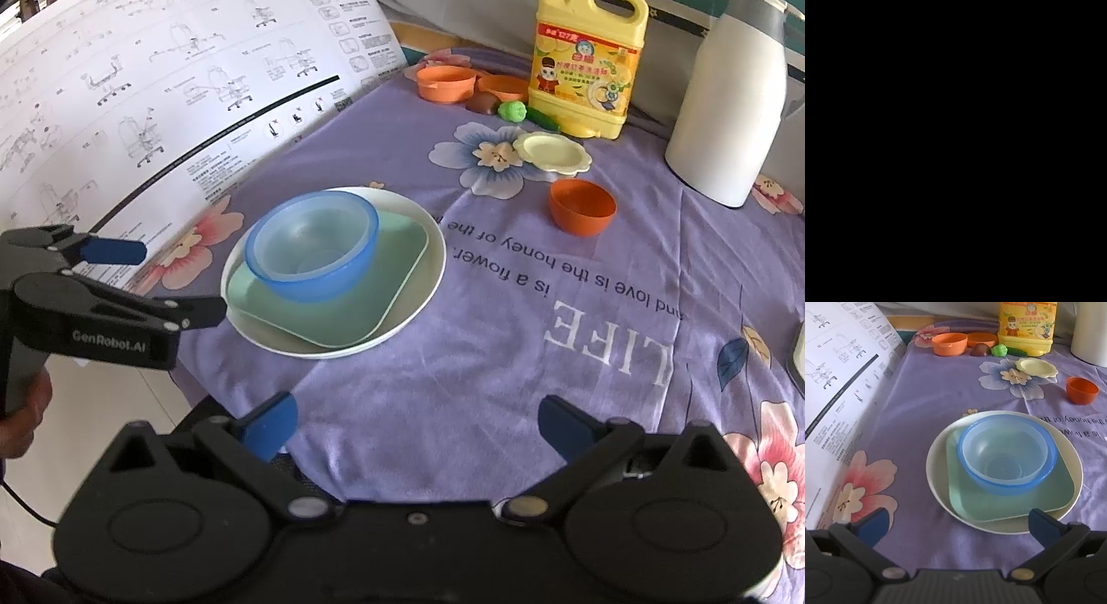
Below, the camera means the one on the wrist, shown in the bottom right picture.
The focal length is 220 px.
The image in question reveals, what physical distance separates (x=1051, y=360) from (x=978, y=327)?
0.24 m

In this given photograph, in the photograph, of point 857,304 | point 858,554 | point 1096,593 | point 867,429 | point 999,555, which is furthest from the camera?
point 857,304

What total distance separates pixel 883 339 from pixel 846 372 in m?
0.23

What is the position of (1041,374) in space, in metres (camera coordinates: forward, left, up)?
(0.426, -0.184, 0.170)

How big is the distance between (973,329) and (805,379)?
19.07 inches

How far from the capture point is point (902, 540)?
0.721 ft

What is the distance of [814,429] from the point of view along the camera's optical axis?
0.30 metres

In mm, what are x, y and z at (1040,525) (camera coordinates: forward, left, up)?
(118, -50, -43)

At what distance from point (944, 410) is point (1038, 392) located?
18.6 cm

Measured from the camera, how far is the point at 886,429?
343mm

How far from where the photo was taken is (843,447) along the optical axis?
33.4cm

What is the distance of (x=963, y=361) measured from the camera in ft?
1.59

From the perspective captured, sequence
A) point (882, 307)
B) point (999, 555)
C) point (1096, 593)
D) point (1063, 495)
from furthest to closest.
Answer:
point (882, 307), point (1063, 495), point (999, 555), point (1096, 593)

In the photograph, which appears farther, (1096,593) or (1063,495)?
(1063,495)

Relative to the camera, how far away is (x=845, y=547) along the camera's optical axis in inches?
2.81

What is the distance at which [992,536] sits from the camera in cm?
21.0

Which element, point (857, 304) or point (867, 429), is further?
point (857, 304)

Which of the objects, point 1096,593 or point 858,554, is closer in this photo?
point 1096,593

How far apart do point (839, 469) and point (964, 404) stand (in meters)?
0.24

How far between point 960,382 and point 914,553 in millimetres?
330

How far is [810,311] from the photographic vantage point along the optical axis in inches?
13.72

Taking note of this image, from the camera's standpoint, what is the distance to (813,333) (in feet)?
1.13

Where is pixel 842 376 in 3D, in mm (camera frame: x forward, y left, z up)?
(380, 228, 155)
